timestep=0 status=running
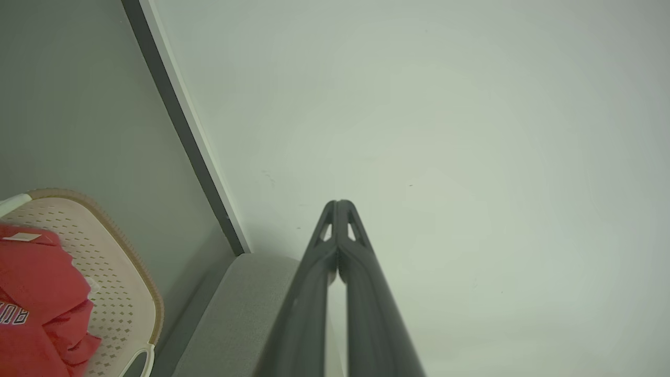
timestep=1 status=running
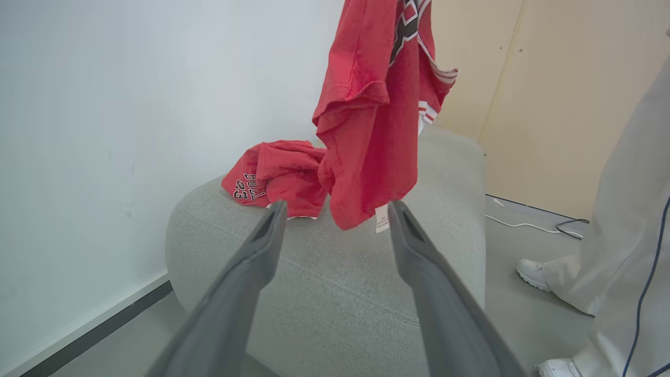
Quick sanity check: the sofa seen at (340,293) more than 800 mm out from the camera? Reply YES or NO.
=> NO
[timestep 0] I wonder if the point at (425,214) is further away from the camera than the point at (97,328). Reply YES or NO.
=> YES
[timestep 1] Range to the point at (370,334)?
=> about 315 mm
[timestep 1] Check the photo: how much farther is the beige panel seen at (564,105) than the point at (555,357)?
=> about 451 mm
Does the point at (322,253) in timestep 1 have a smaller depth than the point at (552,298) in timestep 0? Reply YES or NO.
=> YES
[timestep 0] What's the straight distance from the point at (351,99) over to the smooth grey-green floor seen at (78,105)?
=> about 512 mm
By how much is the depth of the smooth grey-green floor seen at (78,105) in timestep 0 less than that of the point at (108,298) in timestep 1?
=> 89 mm
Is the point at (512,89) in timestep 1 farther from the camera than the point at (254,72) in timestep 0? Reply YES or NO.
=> YES
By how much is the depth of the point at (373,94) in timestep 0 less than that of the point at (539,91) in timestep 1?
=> 548 mm
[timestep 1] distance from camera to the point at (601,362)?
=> about 500 mm
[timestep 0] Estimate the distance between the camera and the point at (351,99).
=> about 565 mm
